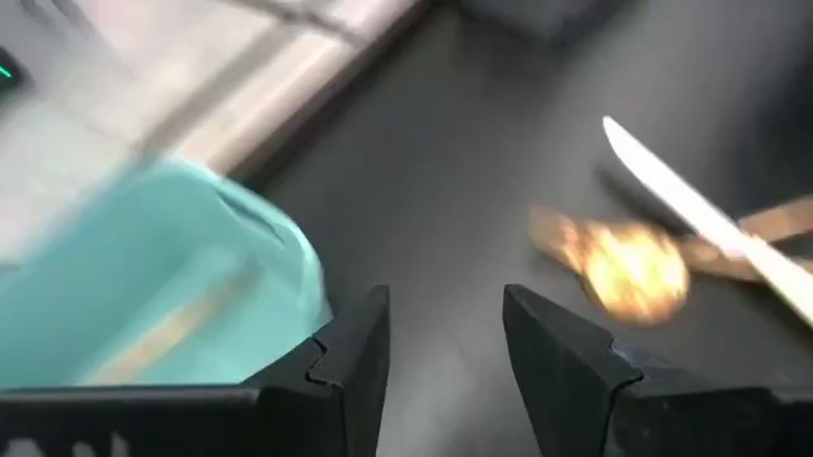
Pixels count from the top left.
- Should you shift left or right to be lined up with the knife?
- Right.
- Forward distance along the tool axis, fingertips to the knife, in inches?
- 3.7 inches.
